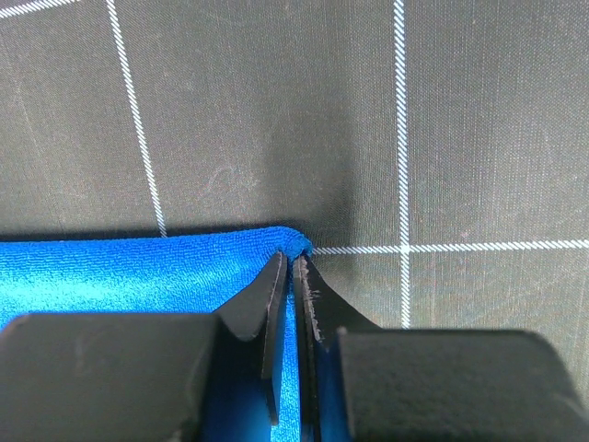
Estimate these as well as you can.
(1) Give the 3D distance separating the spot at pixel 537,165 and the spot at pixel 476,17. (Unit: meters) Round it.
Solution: 0.05
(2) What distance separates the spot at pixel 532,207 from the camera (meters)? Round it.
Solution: 0.13
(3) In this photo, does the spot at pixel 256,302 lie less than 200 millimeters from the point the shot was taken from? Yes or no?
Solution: Yes.
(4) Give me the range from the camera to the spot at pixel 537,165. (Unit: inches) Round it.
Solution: 5
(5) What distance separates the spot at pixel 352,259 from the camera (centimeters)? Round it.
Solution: 15
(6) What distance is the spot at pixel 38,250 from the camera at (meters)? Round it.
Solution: 0.17
